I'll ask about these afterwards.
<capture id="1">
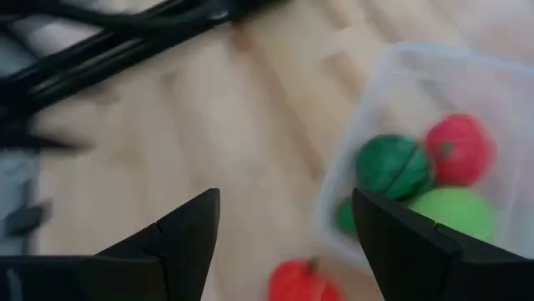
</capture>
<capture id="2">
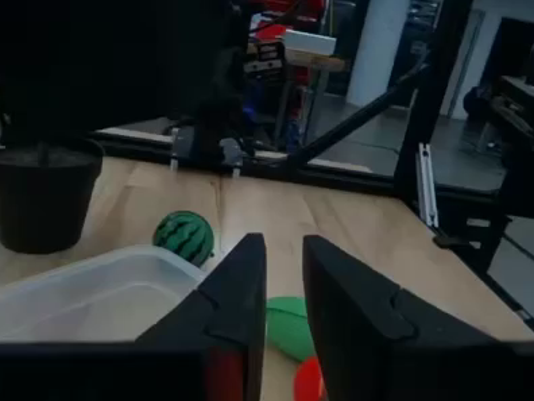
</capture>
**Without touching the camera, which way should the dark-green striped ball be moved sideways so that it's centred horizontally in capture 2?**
right

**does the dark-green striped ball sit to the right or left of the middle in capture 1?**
right

